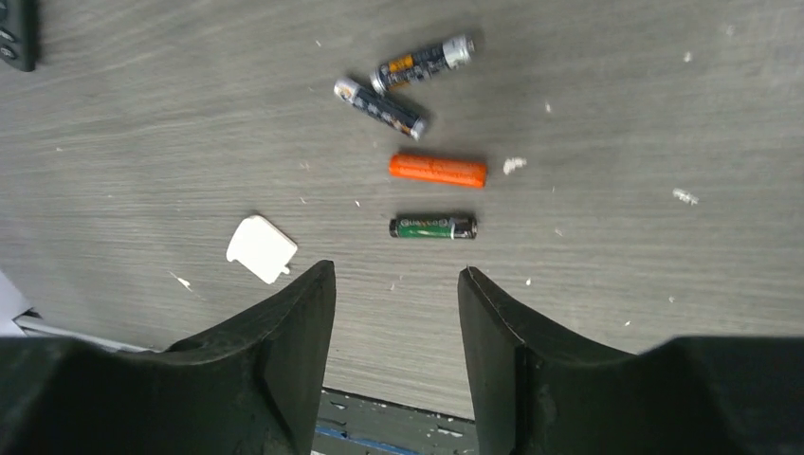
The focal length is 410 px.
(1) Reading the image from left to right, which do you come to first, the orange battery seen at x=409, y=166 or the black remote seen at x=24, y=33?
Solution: The black remote.
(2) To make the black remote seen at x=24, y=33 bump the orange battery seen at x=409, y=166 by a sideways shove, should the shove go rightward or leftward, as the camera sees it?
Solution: Rightward.
